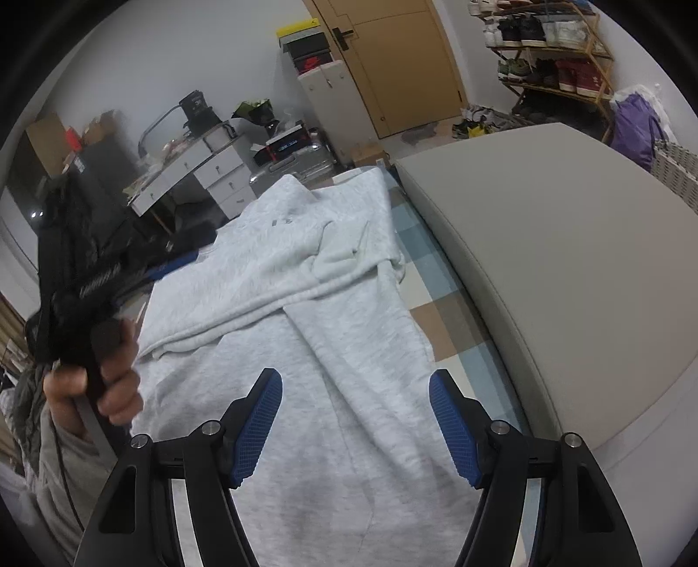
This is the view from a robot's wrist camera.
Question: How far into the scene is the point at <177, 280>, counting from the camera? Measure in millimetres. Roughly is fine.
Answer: 438 millimeters

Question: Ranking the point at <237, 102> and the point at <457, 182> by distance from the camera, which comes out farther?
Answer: The point at <237, 102>

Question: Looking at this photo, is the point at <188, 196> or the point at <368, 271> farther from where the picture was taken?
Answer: The point at <188, 196>

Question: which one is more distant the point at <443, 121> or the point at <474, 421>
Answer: The point at <443, 121>

